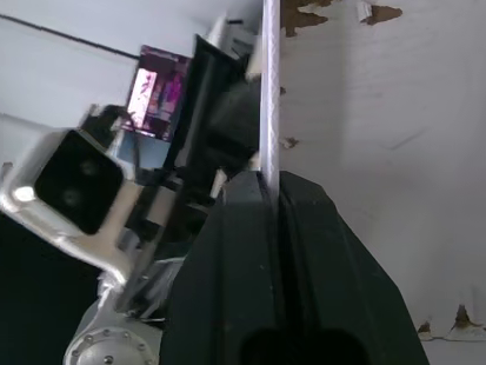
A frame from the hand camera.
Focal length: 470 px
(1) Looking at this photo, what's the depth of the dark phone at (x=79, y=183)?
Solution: It's 21.0 cm away.
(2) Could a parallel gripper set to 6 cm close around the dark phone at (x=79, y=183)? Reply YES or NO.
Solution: YES
